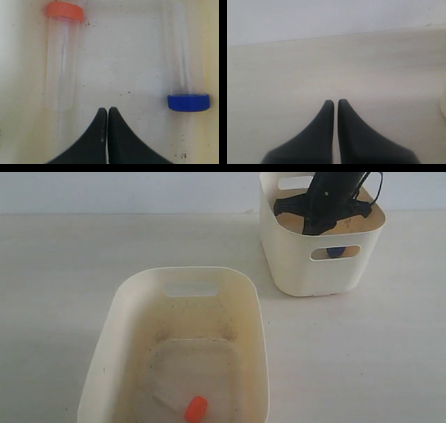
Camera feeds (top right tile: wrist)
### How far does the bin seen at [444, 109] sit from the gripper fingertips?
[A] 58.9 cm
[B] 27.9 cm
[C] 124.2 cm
[B]

